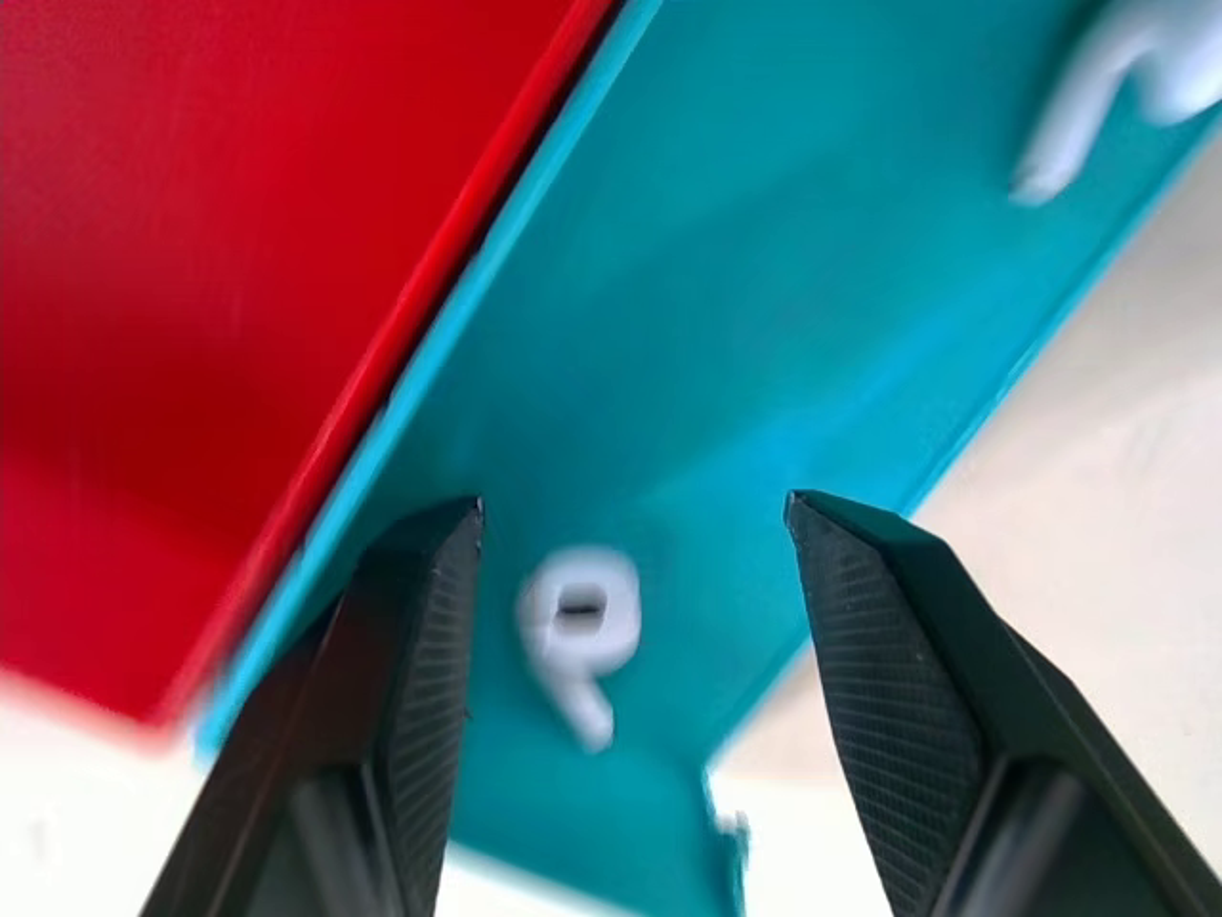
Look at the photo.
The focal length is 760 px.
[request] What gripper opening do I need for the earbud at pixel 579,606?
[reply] 1.6 centimeters
